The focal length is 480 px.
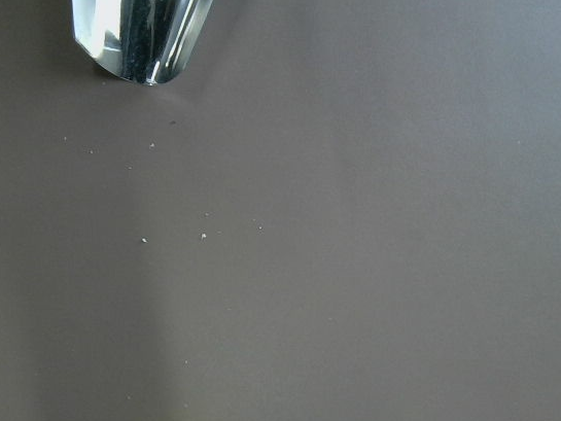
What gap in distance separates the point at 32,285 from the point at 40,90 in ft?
0.419

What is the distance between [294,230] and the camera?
320 millimetres

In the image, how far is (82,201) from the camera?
310 millimetres

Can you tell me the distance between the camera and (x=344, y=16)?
0.312 metres

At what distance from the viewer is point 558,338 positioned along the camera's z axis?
0.337 m

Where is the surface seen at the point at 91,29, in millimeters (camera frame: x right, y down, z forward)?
(-113, -108, 283)

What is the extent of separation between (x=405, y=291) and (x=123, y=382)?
20.2cm

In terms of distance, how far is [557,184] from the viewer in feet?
1.078

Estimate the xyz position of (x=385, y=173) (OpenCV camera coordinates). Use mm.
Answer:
(70, -25, 321)

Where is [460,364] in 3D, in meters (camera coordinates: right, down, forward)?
(0.126, 0.108, 0.334)

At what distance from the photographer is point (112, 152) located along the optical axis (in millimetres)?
309

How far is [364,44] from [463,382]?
0.242m

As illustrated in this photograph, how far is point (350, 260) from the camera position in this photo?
1.063 ft

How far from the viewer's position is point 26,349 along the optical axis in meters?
0.315

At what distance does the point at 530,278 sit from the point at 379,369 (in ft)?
0.402

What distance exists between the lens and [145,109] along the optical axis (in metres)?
0.308

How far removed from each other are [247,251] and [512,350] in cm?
19.9

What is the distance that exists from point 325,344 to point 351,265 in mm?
58

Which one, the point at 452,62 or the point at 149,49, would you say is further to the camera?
the point at 452,62

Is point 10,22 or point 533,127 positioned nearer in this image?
point 10,22
